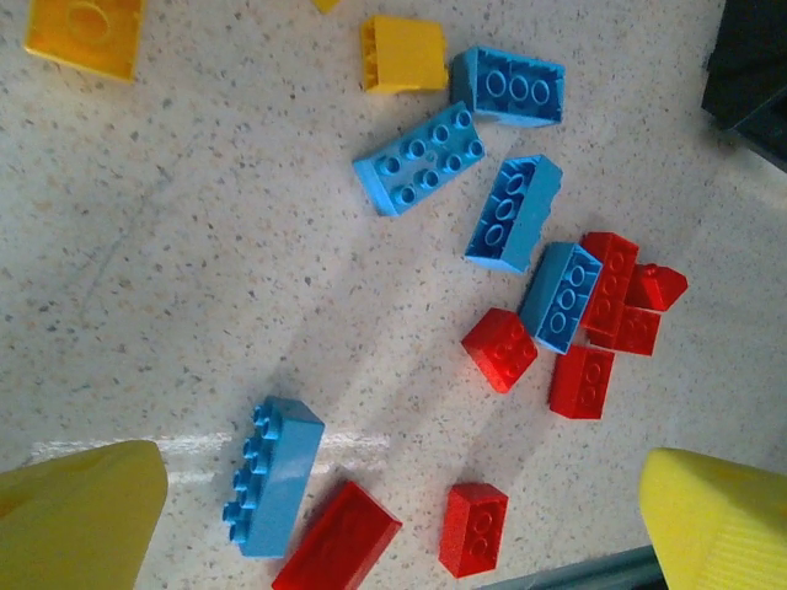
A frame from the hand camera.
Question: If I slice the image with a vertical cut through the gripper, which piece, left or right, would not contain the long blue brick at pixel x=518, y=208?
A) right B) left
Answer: B)

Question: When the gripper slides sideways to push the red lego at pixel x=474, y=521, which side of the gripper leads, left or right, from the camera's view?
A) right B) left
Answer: A)

